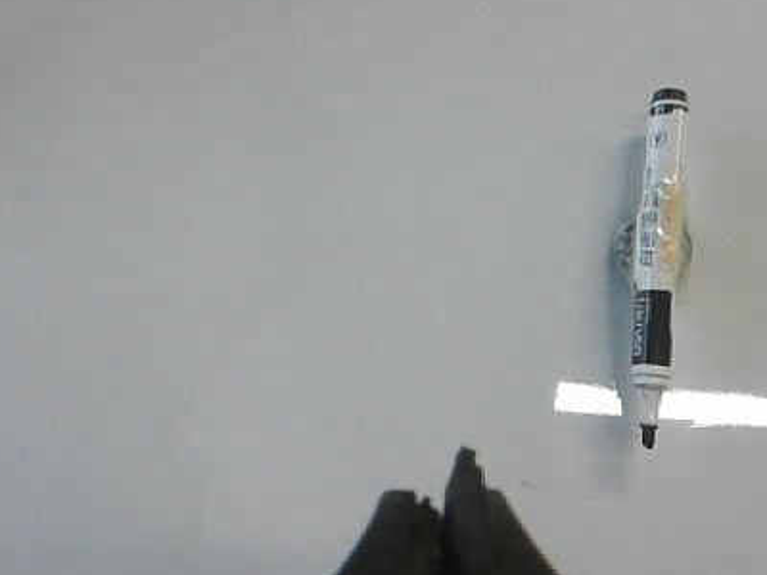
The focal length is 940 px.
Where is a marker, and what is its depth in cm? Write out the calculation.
Position in the image: (660, 246)
Opposite edges: (638, 419), (676, 88)
Apparent span = √((676 − 638)² + (419 − 88)²) = 333 px
True span ≈ 12.8 cm
Depth = focal length × true span / apparent span = 940 × 12.8 / 333 = 36.1 cm
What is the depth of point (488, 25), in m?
0.396
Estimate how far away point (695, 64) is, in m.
0.390
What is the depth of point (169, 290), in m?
0.384
